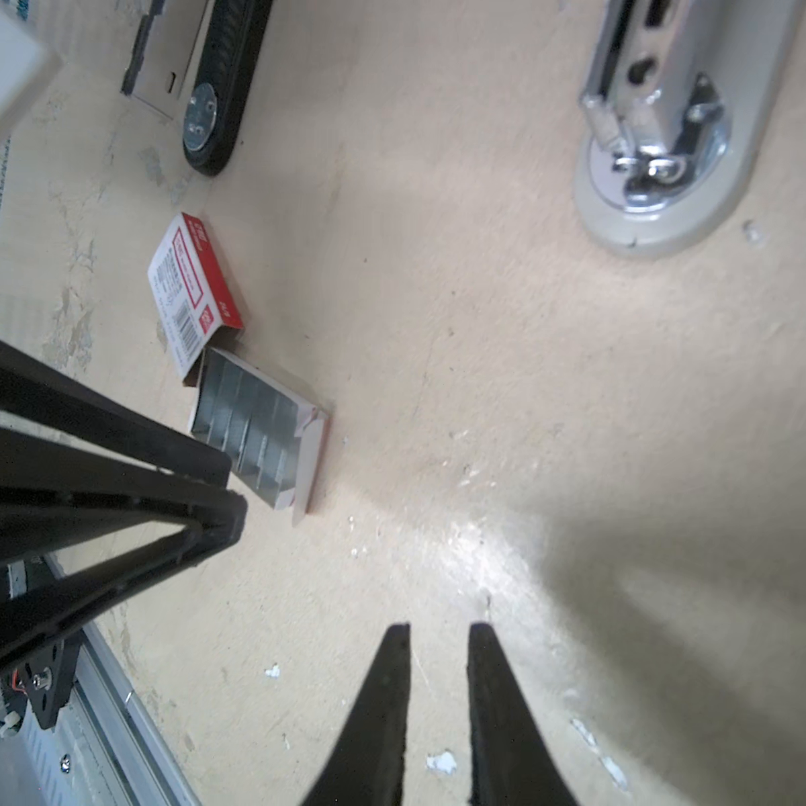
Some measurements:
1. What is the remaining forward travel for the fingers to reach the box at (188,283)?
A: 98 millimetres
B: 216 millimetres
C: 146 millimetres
C
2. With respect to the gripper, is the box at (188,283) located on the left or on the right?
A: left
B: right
A
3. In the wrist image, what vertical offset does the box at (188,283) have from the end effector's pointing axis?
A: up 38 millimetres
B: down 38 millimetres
A
